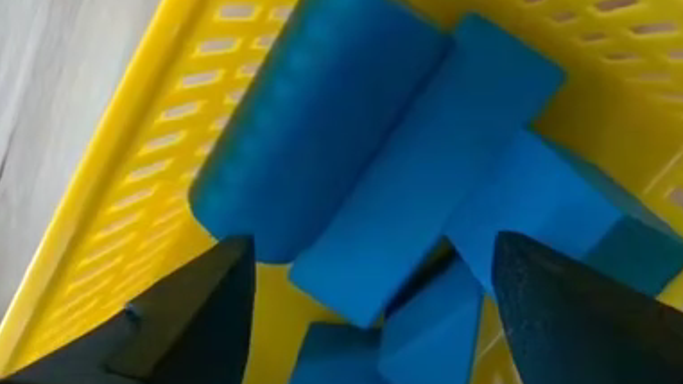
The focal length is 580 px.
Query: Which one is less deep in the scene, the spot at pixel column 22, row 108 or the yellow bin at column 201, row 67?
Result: the yellow bin at column 201, row 67
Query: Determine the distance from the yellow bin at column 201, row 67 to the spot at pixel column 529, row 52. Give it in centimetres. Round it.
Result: approximately 6 centimetres
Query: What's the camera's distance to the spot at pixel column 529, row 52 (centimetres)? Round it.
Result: approximately 11 centimetres
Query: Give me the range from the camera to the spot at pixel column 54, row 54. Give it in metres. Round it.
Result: approximately 0.15 metres
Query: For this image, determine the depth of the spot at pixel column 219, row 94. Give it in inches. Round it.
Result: approximately 5 inches
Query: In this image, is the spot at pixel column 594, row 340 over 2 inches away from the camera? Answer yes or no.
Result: yes
